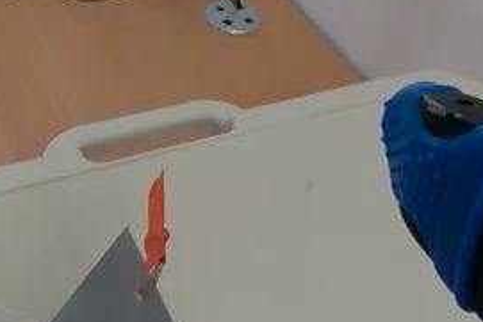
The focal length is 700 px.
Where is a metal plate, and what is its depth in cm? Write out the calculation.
Pixel: (239, 22)
Opposite edges: (207, 10), (259, 24)
Span in the image = √((259 - 207)² + (24 - 10)²) = 54 px
True span ≈ 6.9 cm
Depth = focal length × true span / span in the image = 700 × 6.9 / 54 = 89.4 cm
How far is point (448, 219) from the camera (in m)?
0.101
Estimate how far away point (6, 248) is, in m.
0.353
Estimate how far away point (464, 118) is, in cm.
9.9
